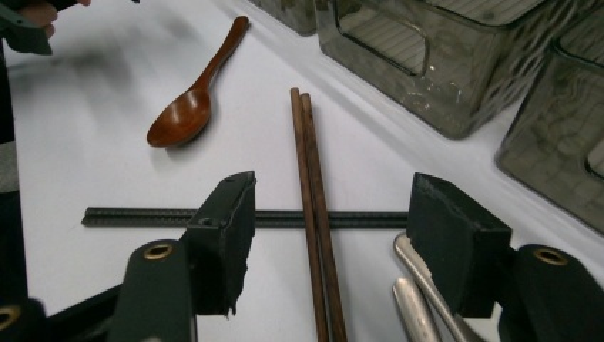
Which is closest to the camera between the brown chopsticks seen at (311, 214) and the spot at (435, 194)?
(a) the spot at (435, 194)
(b) the brown chopsticks seen at (311, 214)
Answer: (a) the spot at (435, 194)
From where this photo was taken, how far away is the spot at (117, 218)?
(a) 84 mm
(b) 130 mm
(c) 201 mm
(d) 310 mm
Answer: (c) 201 mm
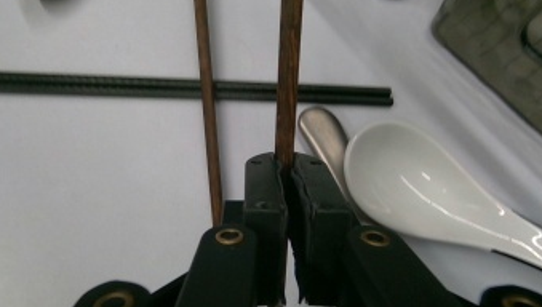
Which is closest to the camera between the spot at (141, 114) and the white ceramic soup spoon seen at (437, 195)?
(a) the spot at (141, 114)
(b) the white ceramic soup spoon seen at (437, 195)
Answer: (b) the white ceramic soup spoon seen at (437, 195)
From where this photo was taken, how far away is the metal spoon handle seen at (325, 131)?
(a) 276 mm
(b) 160 mm
Answer: (b) 160 mm
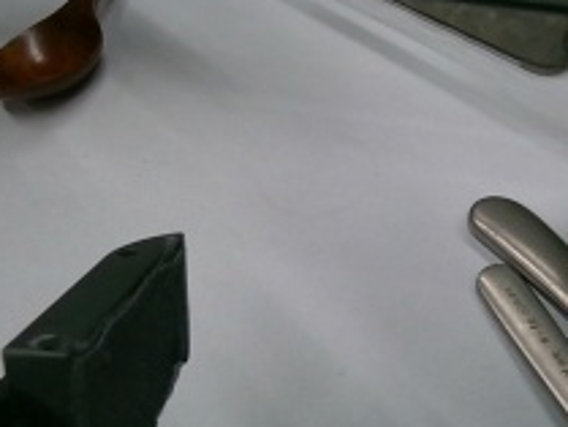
Which is closest to the camera between the brown wooden spoon seen at (58, 42) and the spot at (534, 44)?
(a) the spot at (534, 44)
(b) the brown wooden spoon seen at (58, 42)
Answer: (a) the spot at (534, 44)
From where this photo was taken, how far away is the spot at (406, 292)?
(a) 157 mm
(b) 236 mm
(c) 355 mm
Answer: (a) 157 mm
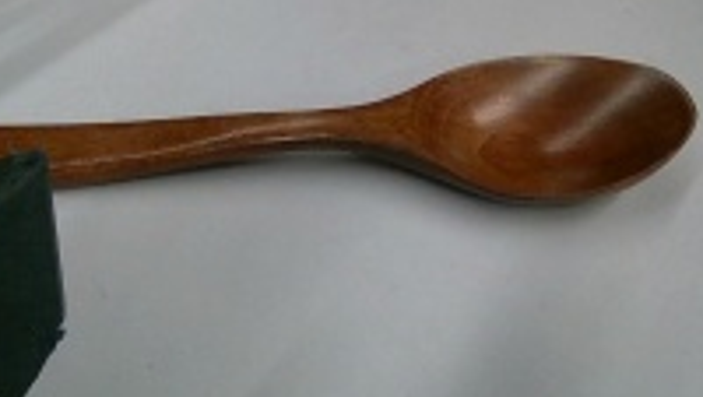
From where this photo was taken, how far away is the wooden spoon seen at (311, 131)?
(a) 163 mm
(b) 76 mm
(c) 35 mm
Answer: (a) 163 mm
